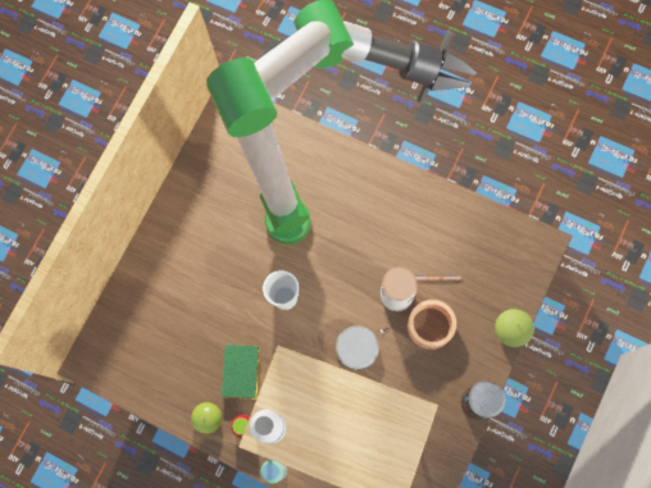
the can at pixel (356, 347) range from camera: 1.65 m
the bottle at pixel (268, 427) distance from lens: 1.27 m
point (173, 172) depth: 1.79 m
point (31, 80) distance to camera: 2.73 m
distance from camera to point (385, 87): 2.68 m
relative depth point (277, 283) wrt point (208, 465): -0.73 m
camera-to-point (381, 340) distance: 1.68 m
